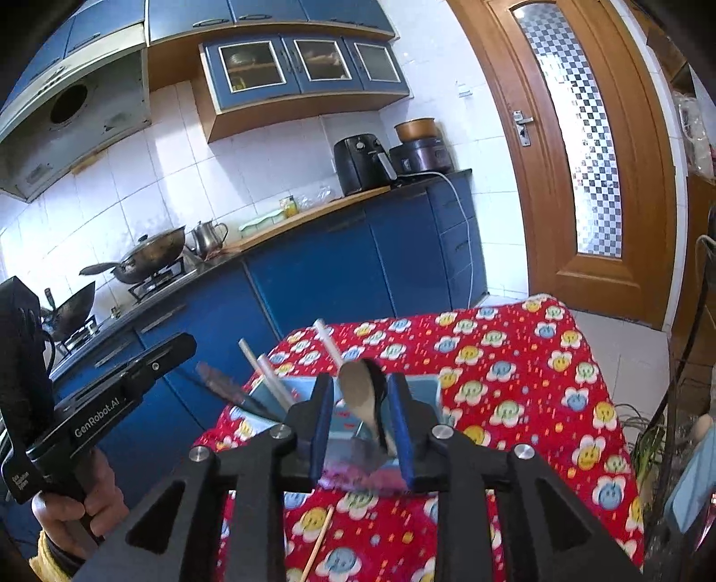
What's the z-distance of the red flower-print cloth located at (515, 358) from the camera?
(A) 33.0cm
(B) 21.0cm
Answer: (A) 33.0cm
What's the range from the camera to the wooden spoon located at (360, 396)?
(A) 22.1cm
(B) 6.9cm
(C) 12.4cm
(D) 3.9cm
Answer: (A) 22.1cm
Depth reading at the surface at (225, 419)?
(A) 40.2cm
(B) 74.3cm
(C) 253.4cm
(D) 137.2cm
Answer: (A) 40.2cm
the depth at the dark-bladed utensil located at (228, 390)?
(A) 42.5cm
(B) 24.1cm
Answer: (B) 24.1cm
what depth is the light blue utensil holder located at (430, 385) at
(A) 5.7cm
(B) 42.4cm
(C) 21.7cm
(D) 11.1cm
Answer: (C) 21.7cm
